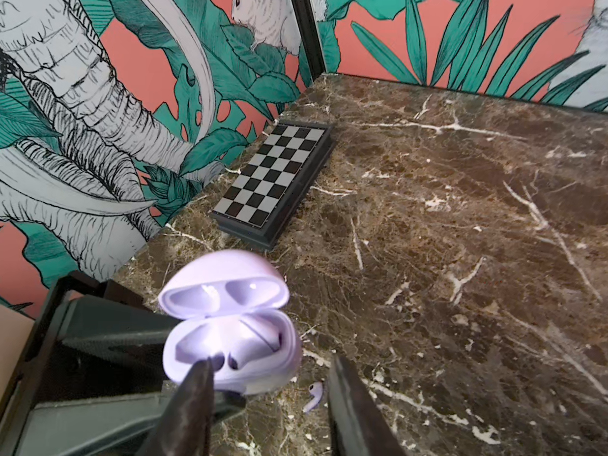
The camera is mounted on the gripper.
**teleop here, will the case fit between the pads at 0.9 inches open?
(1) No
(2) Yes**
1

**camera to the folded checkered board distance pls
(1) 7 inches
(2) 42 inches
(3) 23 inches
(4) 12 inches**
3

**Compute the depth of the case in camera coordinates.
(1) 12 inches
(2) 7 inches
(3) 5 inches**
3

